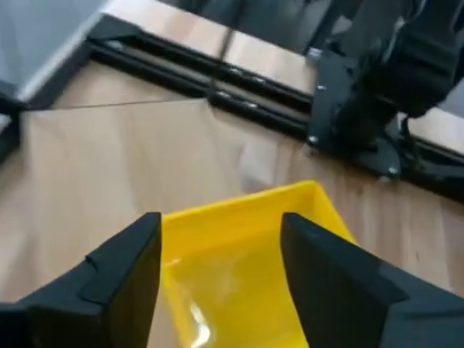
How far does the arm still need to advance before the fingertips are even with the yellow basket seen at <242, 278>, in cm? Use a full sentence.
The approach depth from the fingertips to the yellow basket seen at <242, 278> is about 16.4 centimetres.

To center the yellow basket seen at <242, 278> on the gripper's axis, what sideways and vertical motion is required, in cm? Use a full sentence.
The end effector points straight at the yellow basket seen at <242, 278> after shifting 3.1 centimetres to the right and 13.9 centimetres down.

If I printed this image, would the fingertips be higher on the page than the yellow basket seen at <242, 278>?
Yes.

